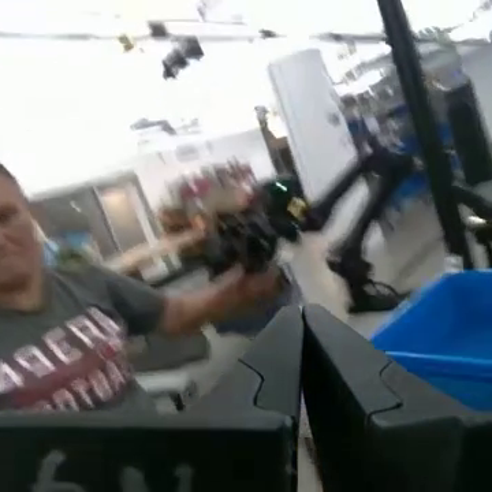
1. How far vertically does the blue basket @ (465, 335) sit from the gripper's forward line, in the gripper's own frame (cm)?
down: 16.6
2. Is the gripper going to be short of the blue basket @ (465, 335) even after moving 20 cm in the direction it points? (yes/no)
yes
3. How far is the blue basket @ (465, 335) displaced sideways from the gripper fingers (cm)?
right: 18.2
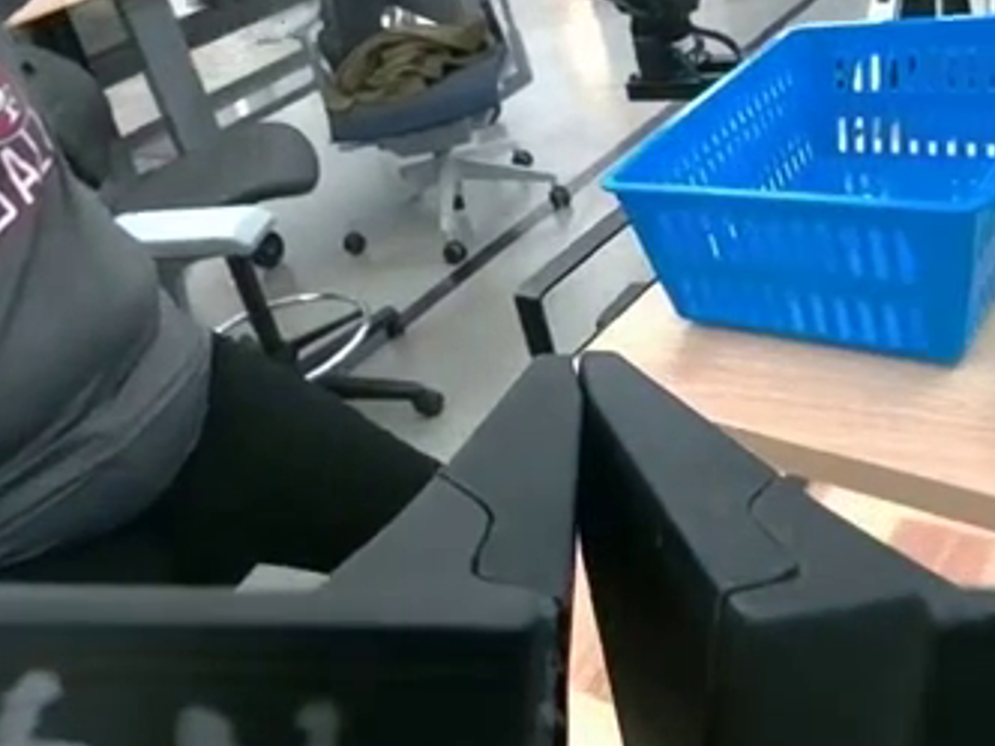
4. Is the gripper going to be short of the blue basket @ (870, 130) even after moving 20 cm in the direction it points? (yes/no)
yes
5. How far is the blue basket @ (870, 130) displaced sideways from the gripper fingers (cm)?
right: 14.8
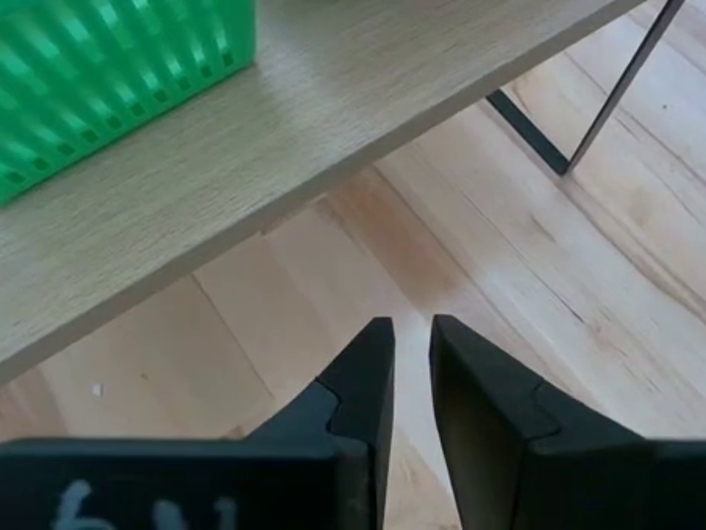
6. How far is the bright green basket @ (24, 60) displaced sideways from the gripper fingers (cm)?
left: 7.7
